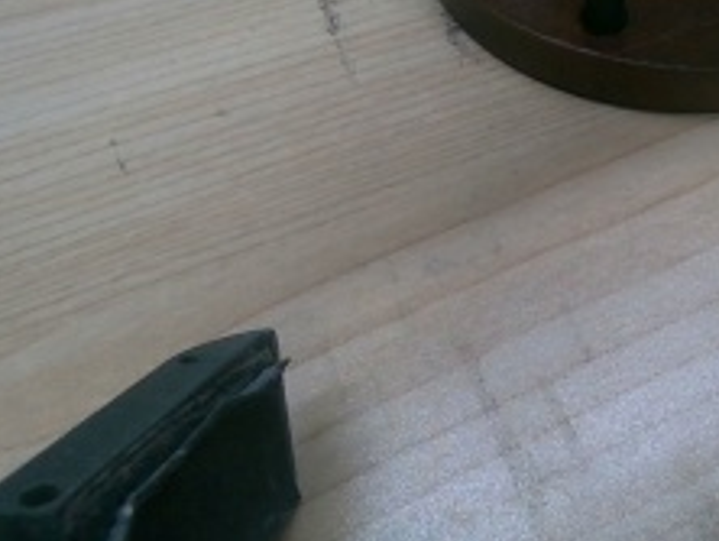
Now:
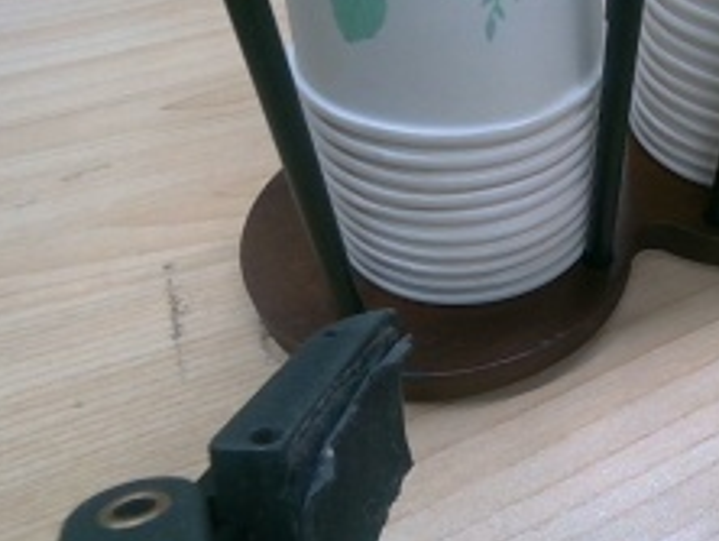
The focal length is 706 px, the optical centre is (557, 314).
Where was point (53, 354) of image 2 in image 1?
[176, 51]
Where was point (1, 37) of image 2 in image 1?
out of view
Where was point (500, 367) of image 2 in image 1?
out of view
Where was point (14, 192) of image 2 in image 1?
out of view
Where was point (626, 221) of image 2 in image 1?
out of view
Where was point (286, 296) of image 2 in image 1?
out of view
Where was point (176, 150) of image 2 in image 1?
out of view
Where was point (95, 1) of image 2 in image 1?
out of view
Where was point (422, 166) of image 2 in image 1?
out of view
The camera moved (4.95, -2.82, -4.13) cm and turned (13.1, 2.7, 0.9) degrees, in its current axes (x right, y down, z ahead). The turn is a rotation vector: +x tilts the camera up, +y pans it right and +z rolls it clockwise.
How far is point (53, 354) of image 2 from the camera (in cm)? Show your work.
Match in image 1: (176, 51)
Lens distortion: small
Corrected for the turn = (176, 51) rotated by (-13.1, -2.7, -0.9) degrees = (152, 225)
Shift in y = 225 - 354 = -129 px
Pixels from centre = 225 - 314 = -89 px
Depth = (focal length * move down - pixels from centre * move ahead) / shift = (706 * (-2.82) - (-89) * (-4.13)) / (-129) = (-1990.92 - 367.57) / (-129) = -2358.49 / (-129) = 18.3 cm
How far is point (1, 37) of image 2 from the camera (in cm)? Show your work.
Match in image 1: out of view, so can't triangulate
Estimated depth ≈ 27.1 cm
